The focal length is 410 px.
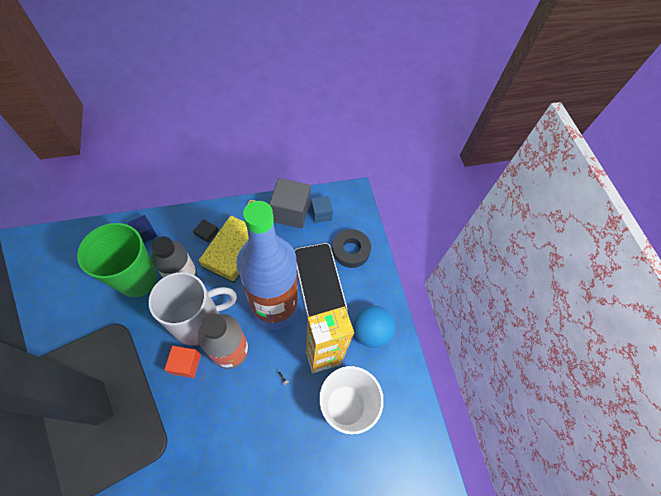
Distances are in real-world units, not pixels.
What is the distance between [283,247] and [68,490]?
0.44m

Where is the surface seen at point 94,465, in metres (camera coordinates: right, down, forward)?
(-0.324, 0.298, 0.563)

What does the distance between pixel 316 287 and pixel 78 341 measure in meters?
0.38

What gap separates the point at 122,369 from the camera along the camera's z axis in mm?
622

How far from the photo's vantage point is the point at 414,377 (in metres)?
0.65

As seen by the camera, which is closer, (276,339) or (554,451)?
(276,339)

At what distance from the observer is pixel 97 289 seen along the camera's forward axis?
2.252ft

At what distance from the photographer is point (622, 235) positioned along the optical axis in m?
0.66

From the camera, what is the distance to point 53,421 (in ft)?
1.92

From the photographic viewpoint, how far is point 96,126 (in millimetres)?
1807

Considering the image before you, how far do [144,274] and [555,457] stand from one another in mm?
954

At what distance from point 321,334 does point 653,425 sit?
588 mm

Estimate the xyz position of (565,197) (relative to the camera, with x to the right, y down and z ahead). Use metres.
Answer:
(0.439, -0.095, 0.767)

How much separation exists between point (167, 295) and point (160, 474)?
0.813 feet

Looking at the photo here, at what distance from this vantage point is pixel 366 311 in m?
0.64

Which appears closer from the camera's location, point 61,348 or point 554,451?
point 61,348

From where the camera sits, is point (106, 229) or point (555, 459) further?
point (555, 459)

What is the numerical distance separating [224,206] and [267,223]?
0.38m

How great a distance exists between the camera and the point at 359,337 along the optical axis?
63.4 cm

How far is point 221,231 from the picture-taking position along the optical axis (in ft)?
2.35

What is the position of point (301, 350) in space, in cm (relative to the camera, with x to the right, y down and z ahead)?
(-4.6, 16.4, 66.2)
